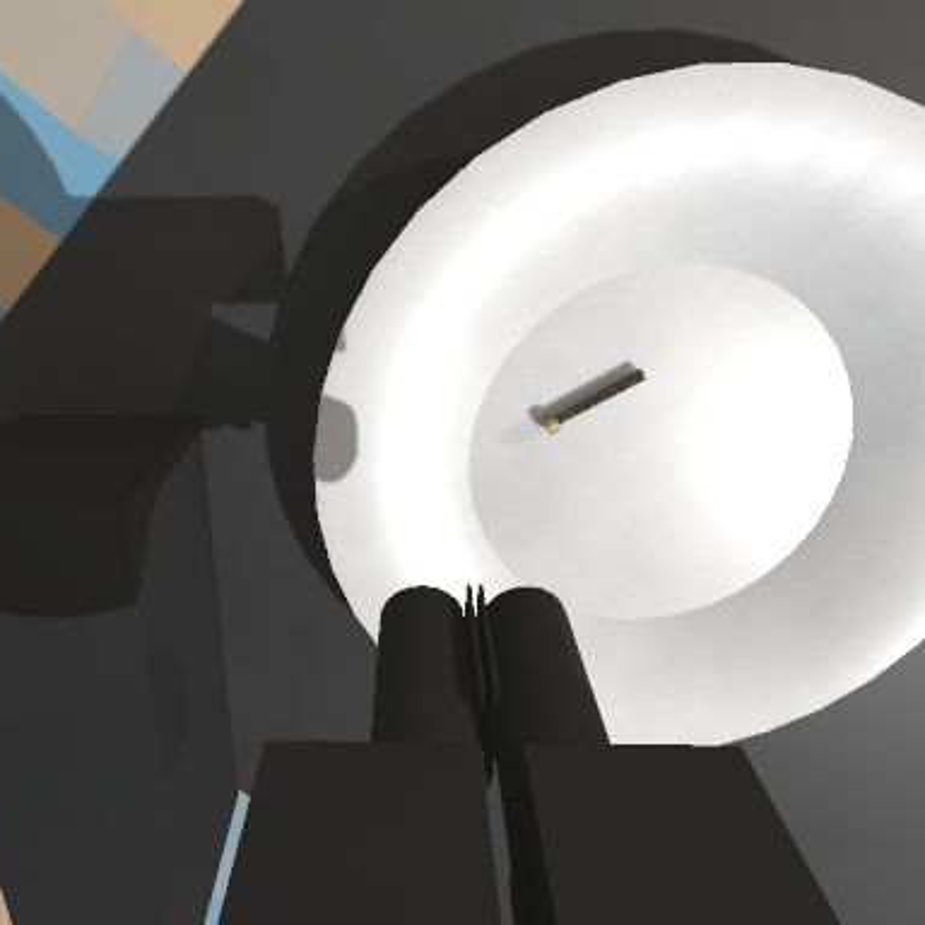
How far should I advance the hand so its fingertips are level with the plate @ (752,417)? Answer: 5.4 cm.
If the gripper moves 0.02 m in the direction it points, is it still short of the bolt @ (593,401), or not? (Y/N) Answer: Y.
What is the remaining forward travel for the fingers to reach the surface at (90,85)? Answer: 5.8 cm.
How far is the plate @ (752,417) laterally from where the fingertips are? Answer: Right 6.8 cm.
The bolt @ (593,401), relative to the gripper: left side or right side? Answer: Right.
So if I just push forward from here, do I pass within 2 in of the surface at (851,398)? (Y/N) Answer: N.
